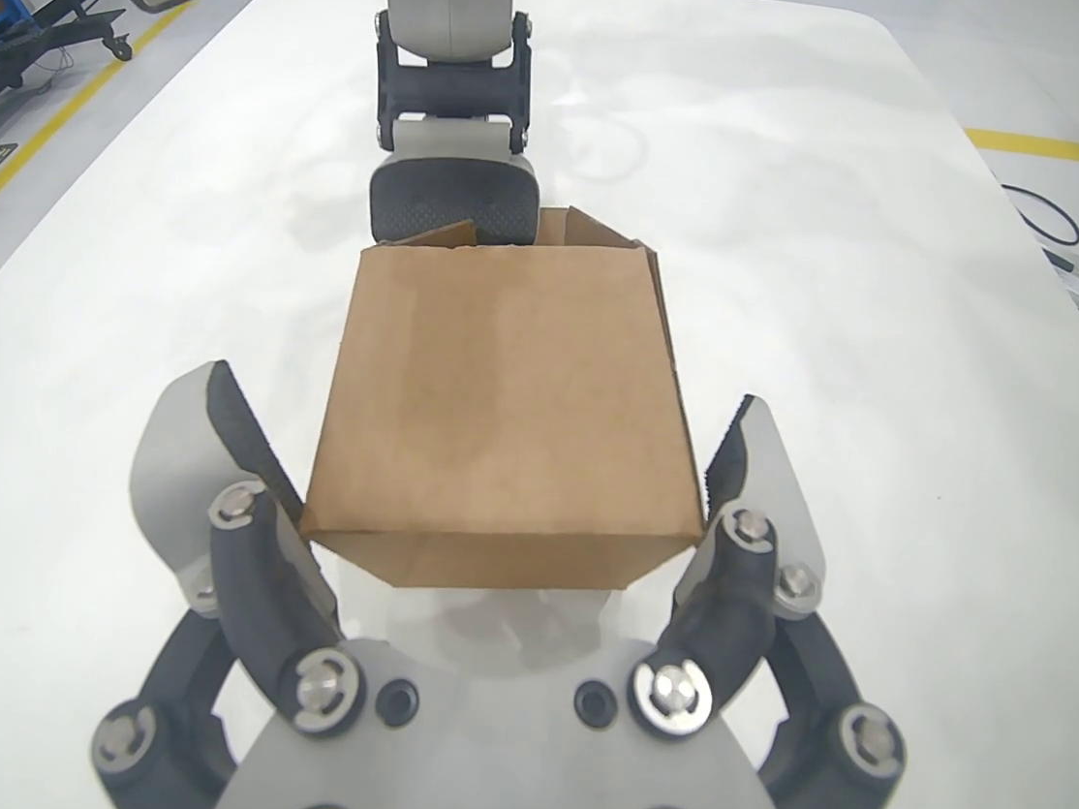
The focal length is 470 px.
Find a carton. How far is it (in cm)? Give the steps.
Position in the image: (502, 401)
Edges: (329, 396), (681, 401)
Span in pixels = sqrt((681 - 329)^2 + (401 - 396)^2) = 352 px
Physical span ≈ 8.0 cm
Depth = focal length * physical span / span in pixels = 470 * 8.0 / 352 = 10.7 cm
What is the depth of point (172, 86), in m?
0.34
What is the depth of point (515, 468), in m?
0.10
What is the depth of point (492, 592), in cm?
15.7
